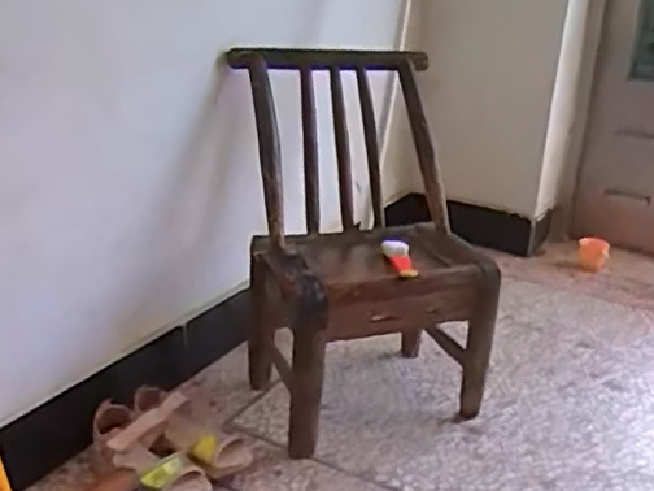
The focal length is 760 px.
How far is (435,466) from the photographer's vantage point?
126.2 centimetres

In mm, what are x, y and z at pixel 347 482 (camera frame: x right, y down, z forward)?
(33, 381, 1223)

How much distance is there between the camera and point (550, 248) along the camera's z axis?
2.240 meters

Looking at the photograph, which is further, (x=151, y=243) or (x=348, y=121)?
(x=348, y=121)

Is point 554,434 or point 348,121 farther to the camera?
point 348,121

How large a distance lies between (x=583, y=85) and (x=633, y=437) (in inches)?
47.44

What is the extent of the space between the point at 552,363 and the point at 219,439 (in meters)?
0.769

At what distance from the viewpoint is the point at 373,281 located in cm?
124.6

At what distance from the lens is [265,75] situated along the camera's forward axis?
151.8cm

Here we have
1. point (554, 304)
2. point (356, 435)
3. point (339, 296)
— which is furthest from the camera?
point (554, 304)

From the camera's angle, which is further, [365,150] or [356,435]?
[365,150]

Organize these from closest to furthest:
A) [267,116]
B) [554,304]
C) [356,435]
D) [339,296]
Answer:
[339,296] → [356,435] → [267,116] → [554,304]

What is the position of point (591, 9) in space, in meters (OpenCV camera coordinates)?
(0.762, -0.679, 2.182)

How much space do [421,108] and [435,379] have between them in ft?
1.790

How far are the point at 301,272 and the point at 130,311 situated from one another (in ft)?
1.098

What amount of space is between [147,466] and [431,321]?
1.729ft

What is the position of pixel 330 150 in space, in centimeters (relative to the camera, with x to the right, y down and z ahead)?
(0.7, -19.5, 156.7)

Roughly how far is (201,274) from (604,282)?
115.6 centimetres

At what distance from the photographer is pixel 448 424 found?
1.376m

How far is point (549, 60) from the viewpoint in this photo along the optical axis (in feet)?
7.047

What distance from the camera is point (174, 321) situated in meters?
1.423

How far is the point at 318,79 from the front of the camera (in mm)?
1546

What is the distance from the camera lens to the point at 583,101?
88.51 inches
